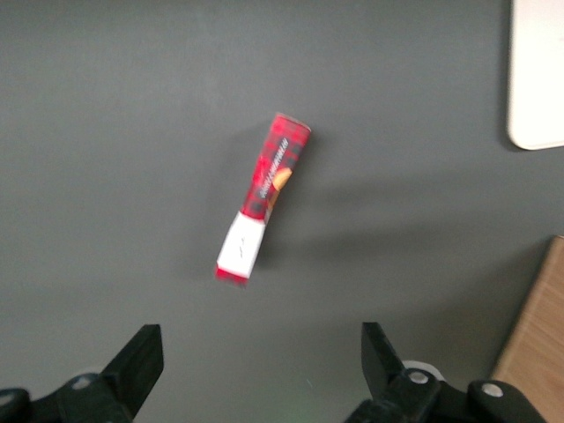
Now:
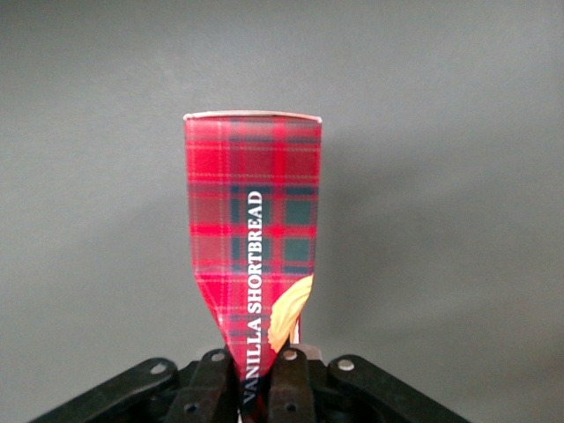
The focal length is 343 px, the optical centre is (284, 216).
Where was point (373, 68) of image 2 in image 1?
[352, 52]
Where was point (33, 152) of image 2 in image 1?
[89, 63]
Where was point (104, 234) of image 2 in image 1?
[131, 137]
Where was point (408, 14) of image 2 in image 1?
[385, 18]
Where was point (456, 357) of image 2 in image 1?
[375, 283]
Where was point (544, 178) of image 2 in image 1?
[460, 160]
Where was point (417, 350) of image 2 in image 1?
[347, 272]
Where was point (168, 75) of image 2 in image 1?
[203, 26]
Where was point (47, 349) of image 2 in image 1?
[70, 218]
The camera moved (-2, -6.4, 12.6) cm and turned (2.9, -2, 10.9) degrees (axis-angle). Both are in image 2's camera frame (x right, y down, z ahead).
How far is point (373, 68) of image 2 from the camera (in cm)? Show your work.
Same point in image 1: (352, 52)
Lens distortion: small
With the camera's turn undone = (352, 52) rotated by (-2.9, 2, -10.9) degrees = (333, 61)
Shift in x = 333 - 373 = -40 px
Pixels from centre = 333 - 284 = 49 px
Depth = (focal length * move right - pixels from centre * move ahead) / shift = (343 * (-2) - 49 * 12.6) / (-40) = (-686 - 617.4) / (-40) = -1303.4 / (-40) = 32.6 cm
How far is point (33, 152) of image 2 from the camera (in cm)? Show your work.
Same point in image 1: (89, 63)
Lens distortion: small
With the camera's turn undone = (89, 63) rotated by (-2.9, 2, -10.9) degrees = (85, 123)
Shift in x = 85 - 33 = 52 px
Pixels from centre = 85 - 284 = -199 px
Depth = (focal length * move right - pixels from centre * move ahead) / shift = (343 * (-2) - (-199) * 12.6) / 52 = (-686 - (-2507.4)) / 52 = 1821.4 / 52 = 35.0 cm
